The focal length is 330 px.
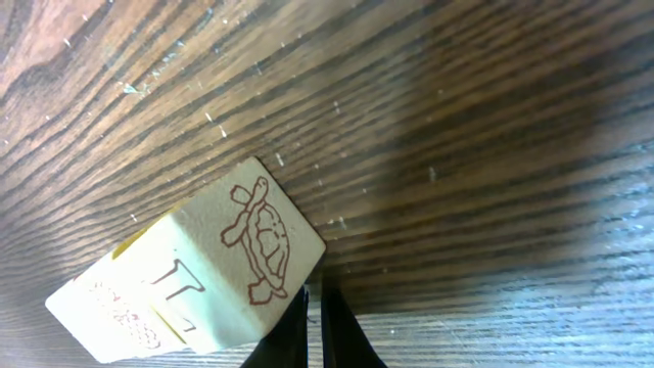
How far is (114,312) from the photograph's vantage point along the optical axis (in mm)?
88

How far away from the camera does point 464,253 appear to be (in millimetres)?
73

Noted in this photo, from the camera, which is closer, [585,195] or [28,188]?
[585,195]

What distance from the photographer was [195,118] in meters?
0.086

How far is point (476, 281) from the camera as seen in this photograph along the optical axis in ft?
0.247

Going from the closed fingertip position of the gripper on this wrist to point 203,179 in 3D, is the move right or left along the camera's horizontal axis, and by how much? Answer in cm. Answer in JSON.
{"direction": "left", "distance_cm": 3.5}

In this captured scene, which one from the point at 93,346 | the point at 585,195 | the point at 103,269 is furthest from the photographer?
the point at 93,346

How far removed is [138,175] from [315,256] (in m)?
0.066

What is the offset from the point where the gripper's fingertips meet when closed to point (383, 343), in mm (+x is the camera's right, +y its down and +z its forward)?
(18, 13, 3)

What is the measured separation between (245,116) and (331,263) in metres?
0.045

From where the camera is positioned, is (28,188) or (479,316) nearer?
(479,316)

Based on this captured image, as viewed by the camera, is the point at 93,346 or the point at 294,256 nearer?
the point at 294,256

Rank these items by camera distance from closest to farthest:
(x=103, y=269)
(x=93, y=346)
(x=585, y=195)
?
(x=585, y=195)
(x=103, y=269)
(x=93, y=346)

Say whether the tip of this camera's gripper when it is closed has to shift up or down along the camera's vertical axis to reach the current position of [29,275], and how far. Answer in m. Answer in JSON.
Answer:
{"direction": "down", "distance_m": 0.020}

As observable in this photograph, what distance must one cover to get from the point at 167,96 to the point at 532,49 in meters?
0.082

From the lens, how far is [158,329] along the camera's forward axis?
0.268ft

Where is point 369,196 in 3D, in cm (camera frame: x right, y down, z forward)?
(1.0, 0.3, 7.6)

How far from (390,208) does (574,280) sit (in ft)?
0.129

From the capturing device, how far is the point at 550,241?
0.065m

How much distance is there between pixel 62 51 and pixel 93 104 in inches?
0.63

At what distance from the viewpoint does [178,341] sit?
3.14 inches

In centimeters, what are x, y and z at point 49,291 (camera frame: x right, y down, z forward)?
(-16.0, 6.4, 19.2)

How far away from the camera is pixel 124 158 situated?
106mm

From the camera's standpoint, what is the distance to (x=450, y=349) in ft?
0.289

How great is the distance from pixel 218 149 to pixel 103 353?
0.082 m

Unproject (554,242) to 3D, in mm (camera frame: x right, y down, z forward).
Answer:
(45, 12, 65)

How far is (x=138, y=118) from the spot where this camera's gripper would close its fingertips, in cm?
7.5
